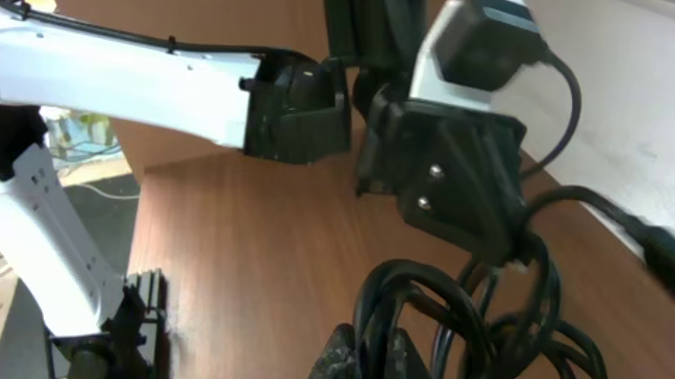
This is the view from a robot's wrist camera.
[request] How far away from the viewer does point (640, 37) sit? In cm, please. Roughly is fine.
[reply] 62 centimeters
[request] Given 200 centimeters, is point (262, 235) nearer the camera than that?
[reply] yes
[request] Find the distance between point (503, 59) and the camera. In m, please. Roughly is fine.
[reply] 0.23 meters
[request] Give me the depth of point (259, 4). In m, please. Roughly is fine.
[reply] 0.88 meters
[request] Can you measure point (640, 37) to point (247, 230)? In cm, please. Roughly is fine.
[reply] 71 centimeters
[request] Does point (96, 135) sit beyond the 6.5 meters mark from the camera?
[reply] no
